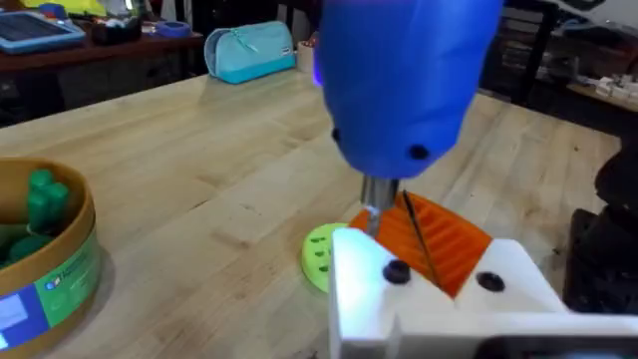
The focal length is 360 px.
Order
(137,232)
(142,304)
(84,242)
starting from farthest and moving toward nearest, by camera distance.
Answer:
(137,232) → (142,304) → (84,242)

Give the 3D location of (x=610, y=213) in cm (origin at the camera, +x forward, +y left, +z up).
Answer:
(37.5, -30.4, -3.2)

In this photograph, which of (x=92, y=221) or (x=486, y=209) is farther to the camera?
(x=486, y=209)

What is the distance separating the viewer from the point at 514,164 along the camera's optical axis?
605 millimetres

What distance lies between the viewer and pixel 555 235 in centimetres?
46.2

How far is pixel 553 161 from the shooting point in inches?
24.92

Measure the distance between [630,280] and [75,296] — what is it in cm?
50.3

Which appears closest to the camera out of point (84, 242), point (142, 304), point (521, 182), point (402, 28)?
point (402, 28)

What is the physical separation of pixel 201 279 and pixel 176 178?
0.172m

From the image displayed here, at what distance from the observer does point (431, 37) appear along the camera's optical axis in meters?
0.077

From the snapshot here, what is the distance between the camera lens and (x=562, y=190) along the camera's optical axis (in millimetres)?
555

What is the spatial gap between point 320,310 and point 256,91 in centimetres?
49.8

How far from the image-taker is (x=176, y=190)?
443 mm

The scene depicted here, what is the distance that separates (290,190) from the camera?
470 millimetres

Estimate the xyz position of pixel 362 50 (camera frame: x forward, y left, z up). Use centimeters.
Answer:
(8.2, -1.1, 3.0)

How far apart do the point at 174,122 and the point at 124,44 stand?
2.654 ft

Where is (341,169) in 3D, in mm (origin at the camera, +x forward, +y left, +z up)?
(527, -37, 21)

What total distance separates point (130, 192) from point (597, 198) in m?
0.657

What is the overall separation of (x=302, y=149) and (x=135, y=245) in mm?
276

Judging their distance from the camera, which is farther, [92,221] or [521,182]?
[521,182]

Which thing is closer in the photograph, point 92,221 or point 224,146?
point 92,221

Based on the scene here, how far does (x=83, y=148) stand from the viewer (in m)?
0.493

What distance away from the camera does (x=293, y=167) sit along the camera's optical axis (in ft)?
1.693
